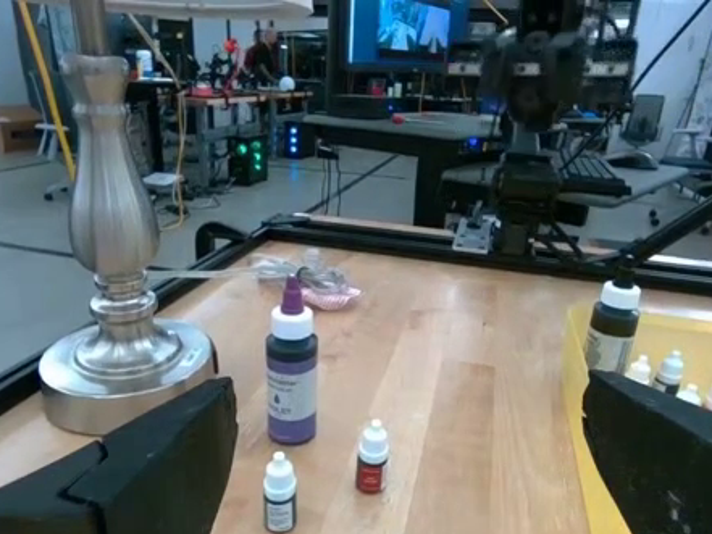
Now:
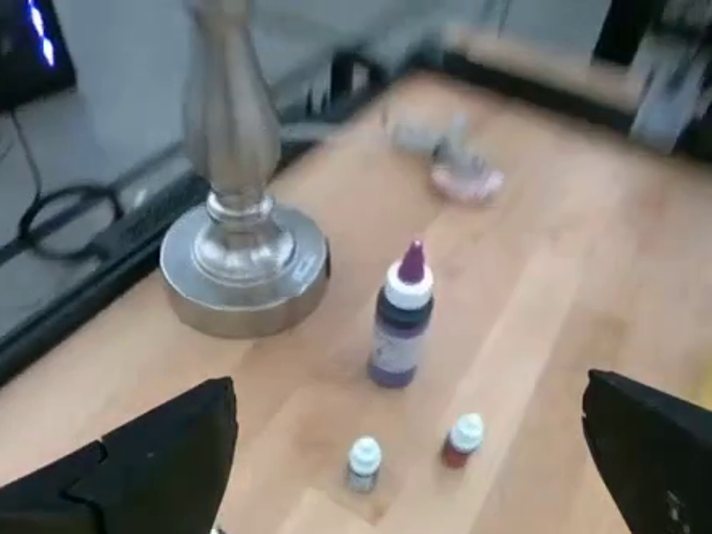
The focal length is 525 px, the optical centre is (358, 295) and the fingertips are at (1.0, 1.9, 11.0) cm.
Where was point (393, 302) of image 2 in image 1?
[279, 335]
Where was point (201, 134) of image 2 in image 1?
[86, 224]
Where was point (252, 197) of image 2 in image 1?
[135, 289]
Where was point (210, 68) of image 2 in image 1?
[95, 162]
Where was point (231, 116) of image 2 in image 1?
[115, 203]
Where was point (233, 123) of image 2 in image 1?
[116, 210]
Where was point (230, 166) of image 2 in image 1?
[114, 256]
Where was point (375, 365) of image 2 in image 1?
[274, 417]
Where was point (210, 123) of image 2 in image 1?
[96, 213]
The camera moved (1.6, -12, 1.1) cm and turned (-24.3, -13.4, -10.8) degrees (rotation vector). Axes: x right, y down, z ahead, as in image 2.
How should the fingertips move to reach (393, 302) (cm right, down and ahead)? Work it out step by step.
Same point in image 1: (279, 335)
Lens distortion: small
With the camera's turn undone = (279, 335) rotated by (24.3, 13.4, 10.8) degrees = (418, 101)
Parallax in y = 101 − 302 = -201 px
Pixels from centre = 101 − 295 = -194 px
Depth = (focal length × move down − pixels from centre × move ahead) / parallax = (525 × (-12) − (-194) × 1.1) / (-201) = (-6300 − (-213.4)) / (-201) = -6086.6 / (-201) = 30.3 cm
Right of the camera = (x − centre x) × depth / focal length = (393 − 358) × 30.3 / 525 = 2.0 cm
Down from the camera = (y − centre y) × depth / focal length = (302 − 295) × 30.3 / 525 = 0.4 cm
Offset = (right, down, depth) − fingertips = (2.0, 0.4, 30.3) − (1.0, 1.9, 11.0) = (1.0, -1.5, 19.3) cm
Between the fingers? no
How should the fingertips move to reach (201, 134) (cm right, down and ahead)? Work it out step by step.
Same point in image 1: (86, 224)
Lens distortion: small
With the camera's turn undone = (86, 224) rotated by (24.3, 13.4, 10.8) degrees = (236, -59)
Parallax in y = -59 − 134 = -193 px
Pixels from centre = -59 − 295 = -354 px
Depth = (focal length × move down − pixels from centre × move ahead) / parallax = (525 × (-12) − (-354) × 1.1) / (-193) = (-6300 − (-389.4)) / (-193) = -5910.6 / (-193) = 30.6 cm
Right of the camera = (x − centre x) × depth / focal length = (201 − 358) × 30.6 / 525 = -9.2 cm
Down from the camera = (y − centre y) × depth / focal length = (134 − 295) × 30.6 / 525 = -9.4 cm
Offset = (right, down, depth) − fingertips = (-9.2, -9.4, 30.6) − (1.0, 1.9, 11.0) = (-10.2, -11.3, 19.6) cm
Between the fingers? no
